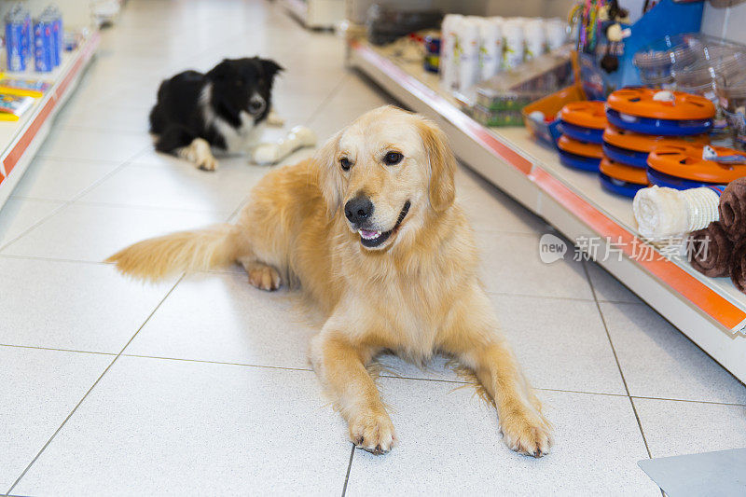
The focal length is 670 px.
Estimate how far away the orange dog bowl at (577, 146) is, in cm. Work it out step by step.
Edge pixels: (557, 142), (603, 153)
Actual span ≈ 21.4 cm
Apparent span = √((603 - 557)² + (153 - 142)²) = 47 px
Distance from the camera = focal length × actual span / apparent span = 670 × 21.4 / 47 = 305.1 cm
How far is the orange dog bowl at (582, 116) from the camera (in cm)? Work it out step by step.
Edge pixels: (558, 115), (607, 119)
Actual span ≈ 22.4 cm
Apparent span = √((607 - 558)² + (119 - 115)²) = 49 px
Distance from the camera = focal length × actual span / apparent span = 670 × 22.4 / 49 = 306.3 cm
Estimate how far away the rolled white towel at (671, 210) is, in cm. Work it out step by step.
Edge pixels: (633, 213), (719, 215)
Actual span ≈ 26.4 cm
Apparent span = √((719 - 633)² + (215 - 213)²) = 86 px
Distance from the camera = focal length × actual span / apparent span = 670 × 26.4 / 86 = 205.7 cm
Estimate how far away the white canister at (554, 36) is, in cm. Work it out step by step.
Edge pixels: (552, 18), (552, 50)
Actual span ≈ 19.6 cm
Apparent span = 50 - 18 = 32 px
Distance from the camera = focal length × actual span / apparent span = 670 × 19.6 / 32 = 410.4 cm
